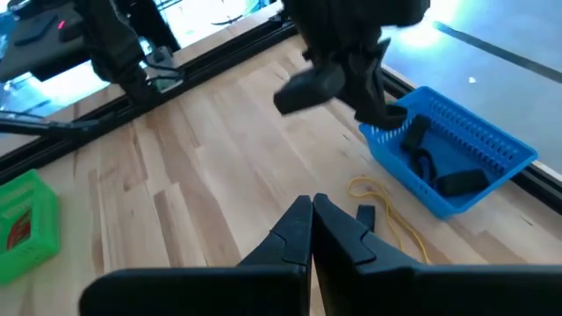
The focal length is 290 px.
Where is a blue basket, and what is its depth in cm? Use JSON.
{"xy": [467, 144], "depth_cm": 34.9}
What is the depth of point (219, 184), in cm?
42.8
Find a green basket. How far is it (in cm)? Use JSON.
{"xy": [33, 231], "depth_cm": 37.8}
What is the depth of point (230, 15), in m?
2.521
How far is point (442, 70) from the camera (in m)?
1.612
